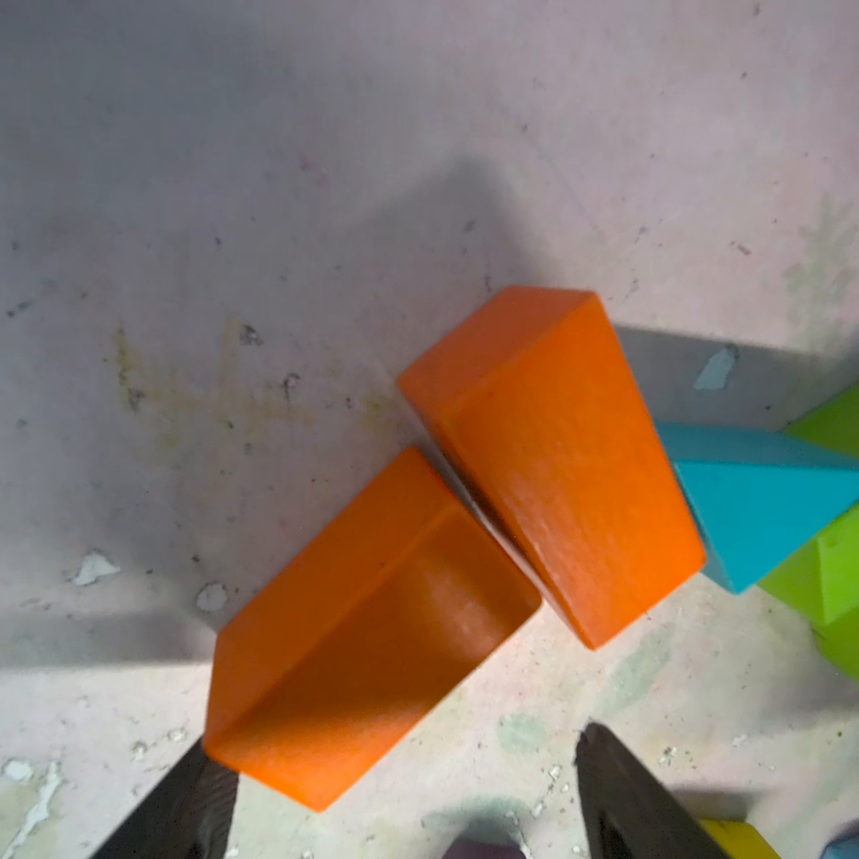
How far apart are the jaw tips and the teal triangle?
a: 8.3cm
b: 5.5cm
a
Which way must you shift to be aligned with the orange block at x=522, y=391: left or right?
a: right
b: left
a
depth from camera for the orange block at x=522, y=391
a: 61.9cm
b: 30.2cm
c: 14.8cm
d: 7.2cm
d
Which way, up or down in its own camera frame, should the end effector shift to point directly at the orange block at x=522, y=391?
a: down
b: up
b
